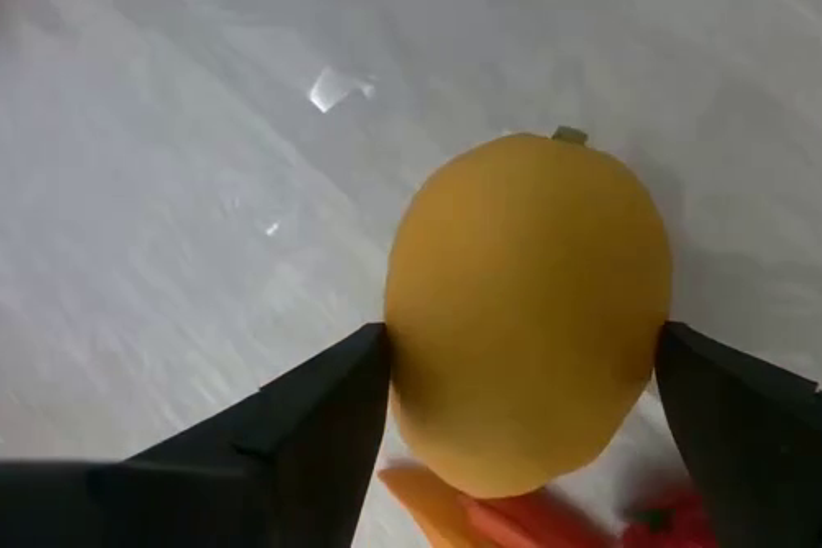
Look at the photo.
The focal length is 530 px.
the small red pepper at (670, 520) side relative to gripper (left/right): Right
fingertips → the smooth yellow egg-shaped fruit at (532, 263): 26 mm
